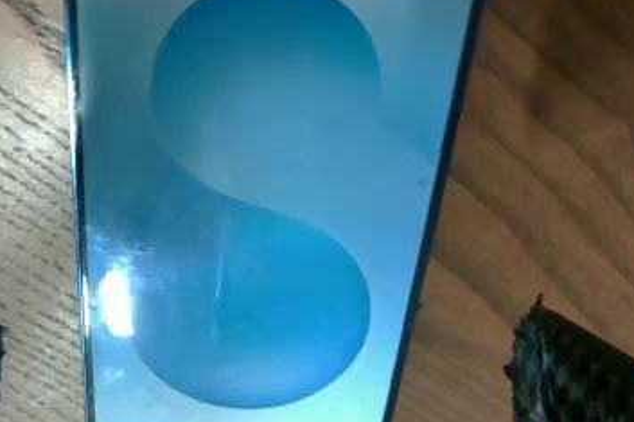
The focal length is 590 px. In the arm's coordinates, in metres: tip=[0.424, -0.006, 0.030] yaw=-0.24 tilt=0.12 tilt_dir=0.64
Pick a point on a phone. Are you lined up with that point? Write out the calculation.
Phone: at (266, 151)
Going straight down, the gripper lands at: (247, 242)
Offset right in the picture ≈ 0.004 m
Offset up in the picture ≈ 0.021 m
Picture right, in the arm's axes = (cos(yaw), sin(yaw)) = (cos(-0.24), sin(-0.24)) = (0.971, -0.238)
Picture up, in the arm's axes = (-sin(yaw), cos(yaw)) = (0.238, 0.971)
Move = offset right × picture right + offset up × picture up = 0.004 × (0.971, -0.238) + 0.021 × (0.238, 0.971) = (0.009, 0.019) m
New position = tip + move = (0.424, -0.006) + (0.009, 0.019) = (0.433, 0.013) m
Length of the move = √(0.009² + 0.019²) = 0.021 m
Lined up (within 0.02 m)? 0.021 ≥ 0.02, so no
